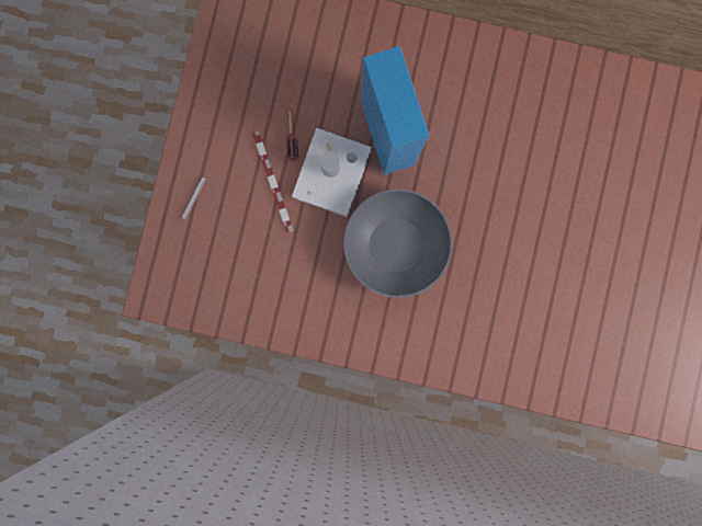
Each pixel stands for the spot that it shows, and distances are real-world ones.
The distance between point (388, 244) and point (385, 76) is 0.283 m.
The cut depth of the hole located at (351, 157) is 0.012 m.
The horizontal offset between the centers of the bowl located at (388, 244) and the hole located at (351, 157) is 0.160 m.
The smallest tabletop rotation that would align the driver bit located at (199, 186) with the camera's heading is 26°.
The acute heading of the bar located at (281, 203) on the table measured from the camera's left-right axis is 71°.
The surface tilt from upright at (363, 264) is 48°.
